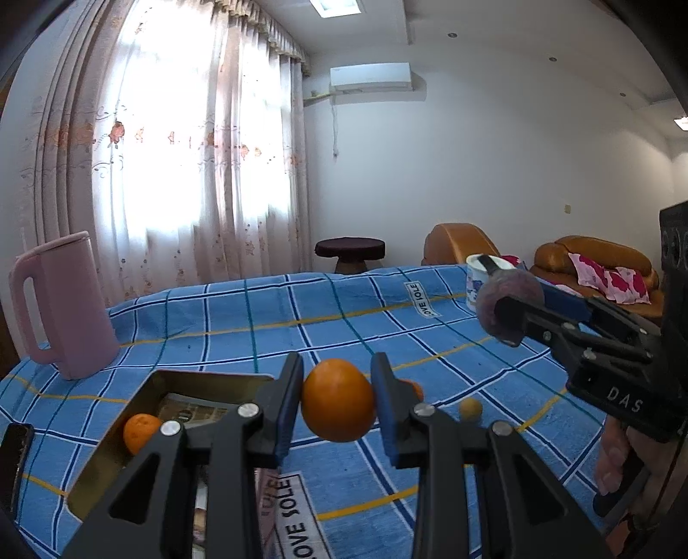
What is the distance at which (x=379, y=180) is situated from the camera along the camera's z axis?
7.795 feet

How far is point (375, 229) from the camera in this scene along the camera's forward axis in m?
2.542

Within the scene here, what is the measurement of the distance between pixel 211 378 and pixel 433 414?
0.233 m

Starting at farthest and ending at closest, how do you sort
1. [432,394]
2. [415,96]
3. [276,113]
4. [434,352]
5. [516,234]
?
[516,234] → [415,96] → [276,113] → [434,352] → [432,394]

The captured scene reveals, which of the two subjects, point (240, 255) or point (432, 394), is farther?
point (240, 255)

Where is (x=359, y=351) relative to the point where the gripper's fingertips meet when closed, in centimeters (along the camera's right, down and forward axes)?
(3.2, 4.4, 22.8)

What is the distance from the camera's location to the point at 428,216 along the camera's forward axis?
2.374 metres

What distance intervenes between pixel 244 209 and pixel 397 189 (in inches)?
58.32

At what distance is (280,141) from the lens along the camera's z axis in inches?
75.33

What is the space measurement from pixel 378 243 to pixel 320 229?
2.410 ft

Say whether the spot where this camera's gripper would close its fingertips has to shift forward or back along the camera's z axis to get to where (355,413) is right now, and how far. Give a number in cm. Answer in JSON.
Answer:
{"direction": "back", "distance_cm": 3.2}

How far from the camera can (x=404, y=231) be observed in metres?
2.478

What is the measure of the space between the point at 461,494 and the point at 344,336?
0.356m

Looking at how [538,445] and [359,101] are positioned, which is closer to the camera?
[538,445]

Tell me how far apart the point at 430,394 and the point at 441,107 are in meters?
2.734

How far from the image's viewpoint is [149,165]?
0.852m

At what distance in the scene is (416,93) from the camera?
195.4 cm

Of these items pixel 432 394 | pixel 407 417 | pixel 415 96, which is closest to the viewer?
pixel 407 417

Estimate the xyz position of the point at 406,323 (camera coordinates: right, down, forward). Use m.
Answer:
(0.119, 0.049, 0.432)

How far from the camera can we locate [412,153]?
7.219 ft

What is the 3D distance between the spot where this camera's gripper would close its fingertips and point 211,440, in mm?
76

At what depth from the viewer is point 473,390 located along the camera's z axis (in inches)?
10.19

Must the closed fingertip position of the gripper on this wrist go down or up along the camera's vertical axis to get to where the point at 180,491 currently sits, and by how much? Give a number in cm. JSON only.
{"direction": "down", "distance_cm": 1.8}

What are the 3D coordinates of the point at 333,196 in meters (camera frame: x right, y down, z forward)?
(-0.034, -0.989, 2.528)

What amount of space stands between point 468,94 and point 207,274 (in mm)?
2823

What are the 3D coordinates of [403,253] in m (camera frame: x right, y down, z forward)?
(0.672, -0.411, 2.539)

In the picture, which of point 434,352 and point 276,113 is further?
point 276,113
